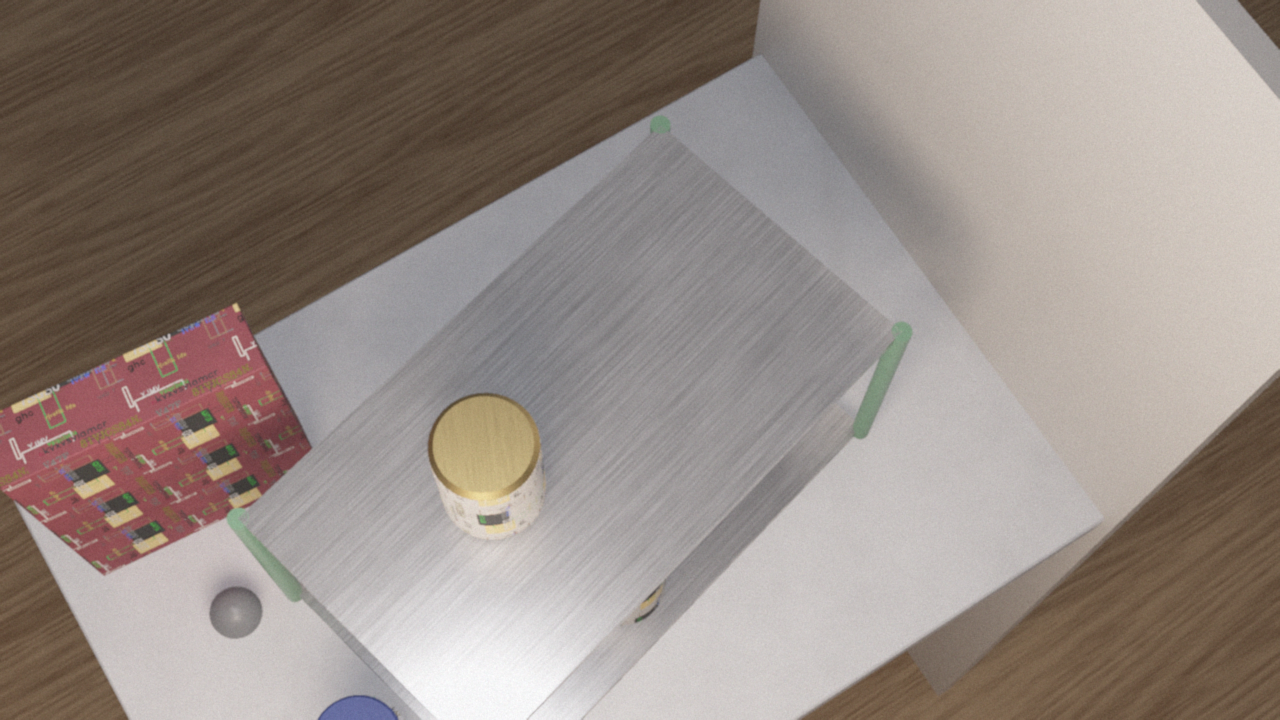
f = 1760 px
Query: I'd like the distance from the camera to the ball seen at <235, 612>. (in m)
Result: Around 1.42 metres
Query: I'd like the distance from the camera to the can seen at <488, 465>. (in m)
Result: Around 1.15 metres
Query: I'd like the distance from the camera to the box seen at <152, 442>. (in m)
Result: Around 1.28 metres
Query: I'd like the distance from the camera to pixel <610, 674>. (in m)
Result: Around 1.44 metres
Query: I'd like the distance from the camera to pixel <127, 557>. (in m)
Result: Around 1.46 metres
